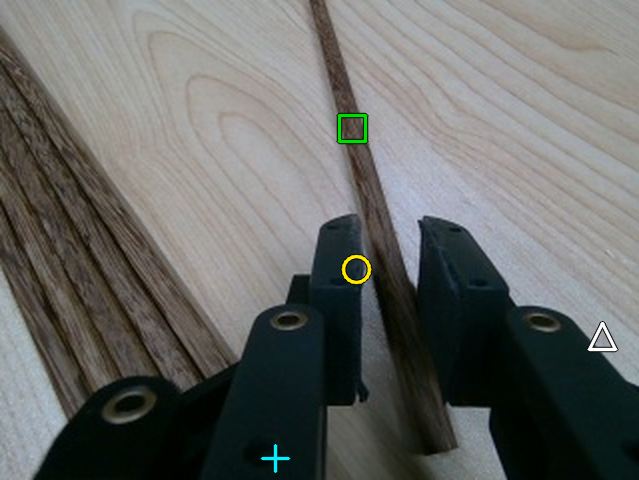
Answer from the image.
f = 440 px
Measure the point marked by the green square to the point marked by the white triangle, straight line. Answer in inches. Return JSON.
{"estimate_in": 3.6}
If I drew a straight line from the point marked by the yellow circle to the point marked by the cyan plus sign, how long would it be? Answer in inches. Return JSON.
{"estimate_in": 1.5}
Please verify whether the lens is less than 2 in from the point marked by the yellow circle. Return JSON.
{"estimate": false}
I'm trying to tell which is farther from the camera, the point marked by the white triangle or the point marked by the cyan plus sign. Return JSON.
{"estimate": "point marked by the white triangle"}
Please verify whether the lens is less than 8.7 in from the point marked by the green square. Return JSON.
{"estimate": true}
